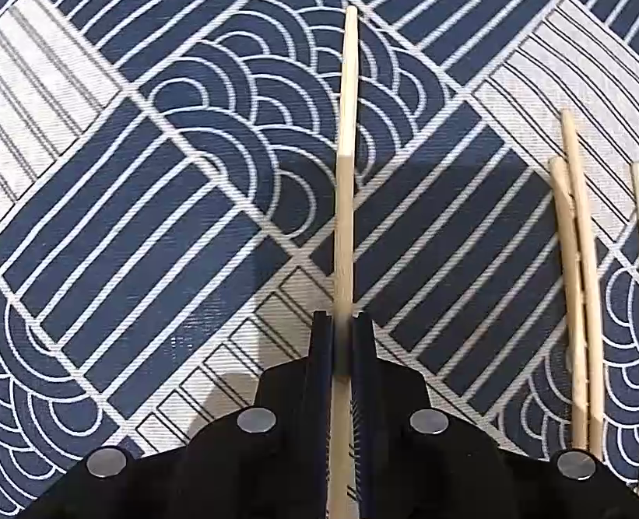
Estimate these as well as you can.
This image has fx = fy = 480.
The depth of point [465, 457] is 2.6 inches.
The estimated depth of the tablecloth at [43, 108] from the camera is 5.4 inches.
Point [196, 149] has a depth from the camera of 5.4 inches.
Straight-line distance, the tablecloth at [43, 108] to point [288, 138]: 3.4 inches.
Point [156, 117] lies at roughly 5.4 inches from the camera.
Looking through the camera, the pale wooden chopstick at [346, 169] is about 5.5 inches away.
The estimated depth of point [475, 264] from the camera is 5.5 inches.
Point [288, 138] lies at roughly 5.5 inches from the camera.
